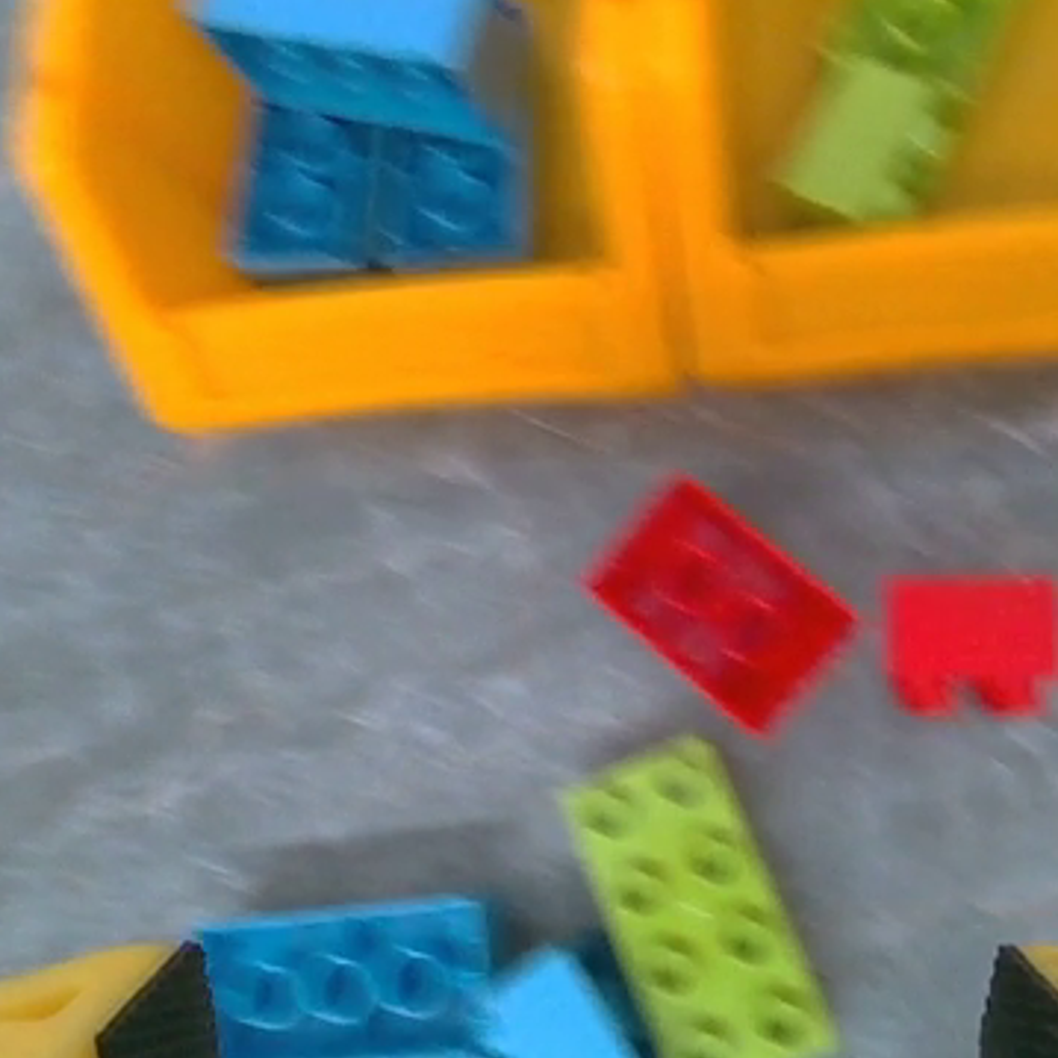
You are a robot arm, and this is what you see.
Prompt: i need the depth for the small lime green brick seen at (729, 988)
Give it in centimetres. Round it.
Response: It's roughly 22 cm from the lens.

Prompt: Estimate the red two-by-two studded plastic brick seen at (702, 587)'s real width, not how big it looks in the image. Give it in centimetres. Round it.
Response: About 3 cm, judging by the image.

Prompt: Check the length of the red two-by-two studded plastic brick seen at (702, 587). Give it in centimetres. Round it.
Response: Estimated 5 cm.

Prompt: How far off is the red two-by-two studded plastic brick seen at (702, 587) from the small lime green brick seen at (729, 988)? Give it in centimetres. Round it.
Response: The distance is about 8 cm.

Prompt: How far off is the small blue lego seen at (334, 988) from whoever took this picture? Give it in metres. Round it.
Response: 0.24 m, roughly.

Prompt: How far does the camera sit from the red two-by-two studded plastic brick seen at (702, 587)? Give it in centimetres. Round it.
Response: Roughly 23 cm from the viewpoint.

